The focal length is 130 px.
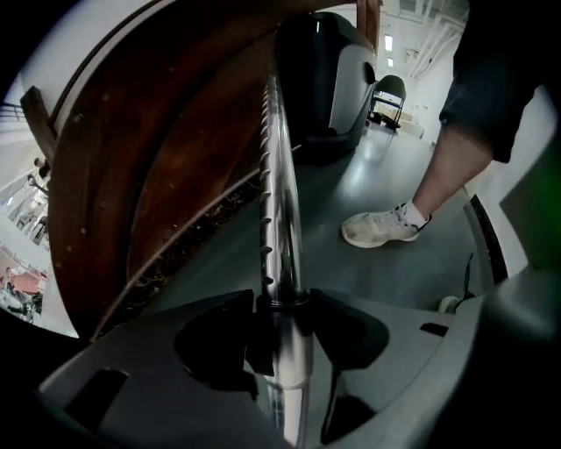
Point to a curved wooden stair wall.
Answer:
(115, 174)

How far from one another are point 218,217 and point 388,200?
2.187 feet

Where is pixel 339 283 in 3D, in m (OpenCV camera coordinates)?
(0.156, 0.149, 0.312)

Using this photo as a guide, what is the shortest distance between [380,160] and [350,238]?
720mm

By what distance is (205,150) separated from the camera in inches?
10.49

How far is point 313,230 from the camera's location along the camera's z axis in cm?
40.2

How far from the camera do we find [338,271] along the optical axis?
0.329m

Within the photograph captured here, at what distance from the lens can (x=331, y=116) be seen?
1.482 feet

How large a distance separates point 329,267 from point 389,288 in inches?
7.55

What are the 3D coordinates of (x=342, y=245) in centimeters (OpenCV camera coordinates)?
(18.6, 5.8, 36.9)

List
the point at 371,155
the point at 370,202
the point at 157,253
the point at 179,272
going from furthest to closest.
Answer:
the point at 371,155 > the point at 370,202 > the point at 179,272 > the point at 157,253

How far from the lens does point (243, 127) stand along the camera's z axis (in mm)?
310

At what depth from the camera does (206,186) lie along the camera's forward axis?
12.39 inches

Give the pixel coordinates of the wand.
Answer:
(279, 203)

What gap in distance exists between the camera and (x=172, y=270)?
31.3 cm

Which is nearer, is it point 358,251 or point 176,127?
point 176,127

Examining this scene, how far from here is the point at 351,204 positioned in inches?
17.97

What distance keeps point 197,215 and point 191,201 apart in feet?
0.144

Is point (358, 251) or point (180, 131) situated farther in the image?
point (358, 251)
